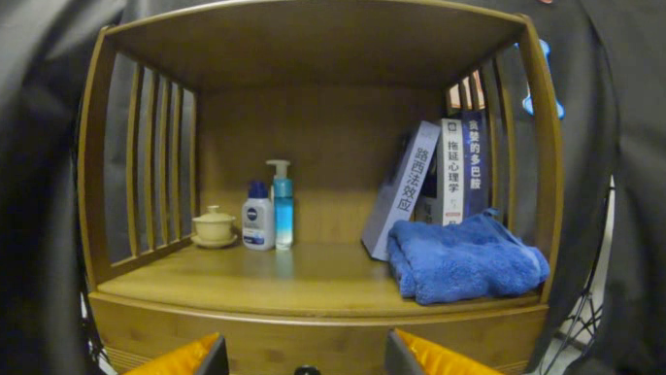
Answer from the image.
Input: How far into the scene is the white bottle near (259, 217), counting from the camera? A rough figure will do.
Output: roughly 54 cm
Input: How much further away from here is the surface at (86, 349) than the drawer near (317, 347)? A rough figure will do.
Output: roughly 28 cm
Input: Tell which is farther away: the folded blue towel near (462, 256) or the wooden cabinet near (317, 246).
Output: the wooden cabinet
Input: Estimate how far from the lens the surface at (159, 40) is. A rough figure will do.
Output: roughly 35 cm
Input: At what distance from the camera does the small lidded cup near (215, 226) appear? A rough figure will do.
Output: roughly 53 cm
